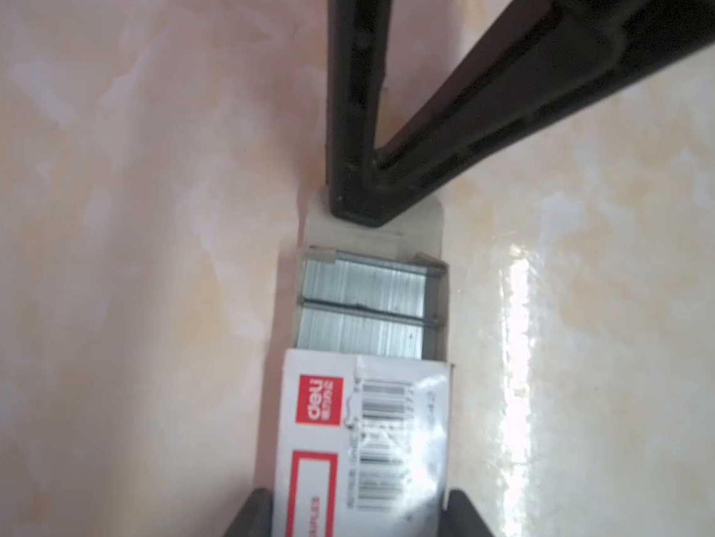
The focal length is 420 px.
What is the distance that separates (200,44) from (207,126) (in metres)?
0.025

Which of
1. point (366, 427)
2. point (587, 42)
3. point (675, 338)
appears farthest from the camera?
point (675, 338)

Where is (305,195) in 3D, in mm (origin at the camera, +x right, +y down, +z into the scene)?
(-14, -19, 115)

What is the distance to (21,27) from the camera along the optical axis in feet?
0.390

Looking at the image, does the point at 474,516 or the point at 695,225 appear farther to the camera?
the point at 695,225

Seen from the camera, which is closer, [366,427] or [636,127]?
[366,427]

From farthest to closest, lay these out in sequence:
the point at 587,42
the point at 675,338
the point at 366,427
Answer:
the point at 675,338, the point at 366,427, the point at 587,42

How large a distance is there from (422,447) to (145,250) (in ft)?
0.269

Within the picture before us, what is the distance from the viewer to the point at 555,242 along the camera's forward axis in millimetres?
119

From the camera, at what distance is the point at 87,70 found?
0.118 metres

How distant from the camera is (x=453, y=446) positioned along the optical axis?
10.5cm

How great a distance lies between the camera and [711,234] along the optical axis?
12.4cm

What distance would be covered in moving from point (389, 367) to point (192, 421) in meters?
0.049

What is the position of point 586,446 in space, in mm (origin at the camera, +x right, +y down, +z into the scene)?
(59, 43, 108)

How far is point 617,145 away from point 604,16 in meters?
0.077

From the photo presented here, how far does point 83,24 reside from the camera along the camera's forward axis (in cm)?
12.1

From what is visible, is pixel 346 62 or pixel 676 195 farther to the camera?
pixel 676 195

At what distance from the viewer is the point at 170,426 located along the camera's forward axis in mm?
100

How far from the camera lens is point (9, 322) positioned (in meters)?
0.102

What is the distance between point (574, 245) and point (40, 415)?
14.3 cm

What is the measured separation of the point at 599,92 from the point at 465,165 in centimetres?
2.7

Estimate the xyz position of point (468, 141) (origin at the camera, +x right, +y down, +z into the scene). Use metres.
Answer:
(0.022, -0.024, 0.085)

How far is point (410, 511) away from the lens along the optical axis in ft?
0.289
